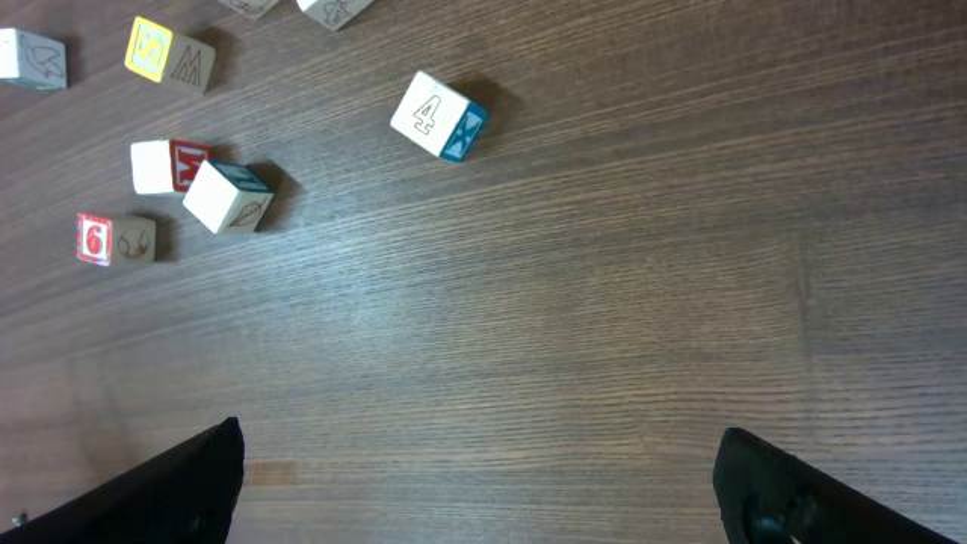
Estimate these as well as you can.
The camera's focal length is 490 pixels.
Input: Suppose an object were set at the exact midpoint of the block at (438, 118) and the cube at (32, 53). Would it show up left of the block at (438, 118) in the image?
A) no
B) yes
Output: B
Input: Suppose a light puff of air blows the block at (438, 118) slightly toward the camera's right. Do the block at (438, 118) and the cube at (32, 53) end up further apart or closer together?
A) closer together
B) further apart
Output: B
